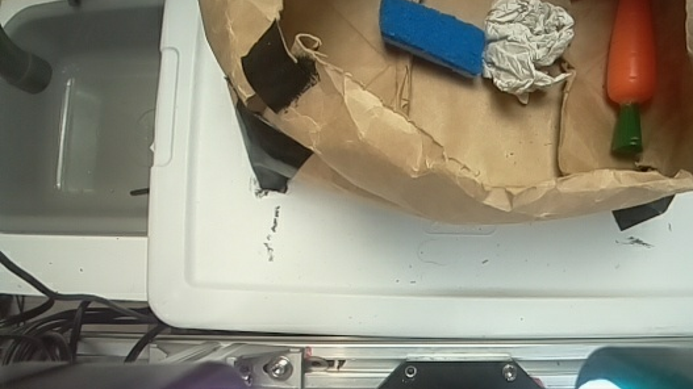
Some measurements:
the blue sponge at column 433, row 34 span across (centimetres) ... 3.0
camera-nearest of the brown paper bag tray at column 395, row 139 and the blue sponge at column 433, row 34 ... brown paper bag tray
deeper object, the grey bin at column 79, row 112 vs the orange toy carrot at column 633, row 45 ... grey bin
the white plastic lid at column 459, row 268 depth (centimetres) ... 28.1
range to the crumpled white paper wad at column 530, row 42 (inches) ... 10.0
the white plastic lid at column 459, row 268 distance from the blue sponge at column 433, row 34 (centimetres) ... 14.7
